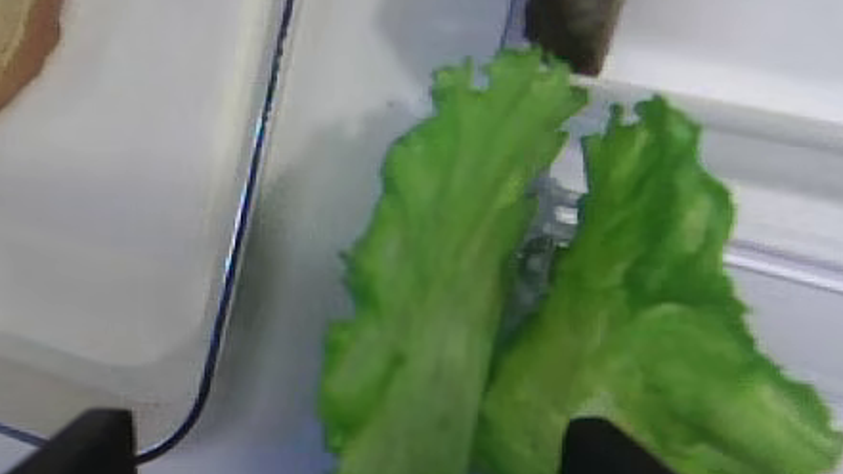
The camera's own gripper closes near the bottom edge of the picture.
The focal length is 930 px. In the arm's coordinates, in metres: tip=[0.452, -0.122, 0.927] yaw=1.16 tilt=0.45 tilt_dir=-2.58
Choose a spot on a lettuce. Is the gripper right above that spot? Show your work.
Lettuce: pixel (547, 358)
Spot straight below the gripper: (374, 448)
Error right in the picture ≈ 0.014 m
Error up in the picture ≈ 0.002 m
Picture right, in the arm's axes = (cos(yaw), sin(yaw)) = (cos(1.16), sin(1.16)) = (0.399, 0.917)
Picture up, in the arm's axes = (-sin(yaw), cos(yaw)) = (-0.917, 0.399)
Move = error right · picture right + error up · picture up = 0.014 · (0.399, 0.917) + 0.002 · (-0.917, 0.399) = (0.004, 0.014) m
Goal = tip + move = (0.452, -0.122) + (0.004, 0.014) = (0.456, -0.108) m
Distance to move = √(0.004² + 0.014²) = 0.015 m
Lined up (within 0.02 m)? 0.015 < 0.02, so yes
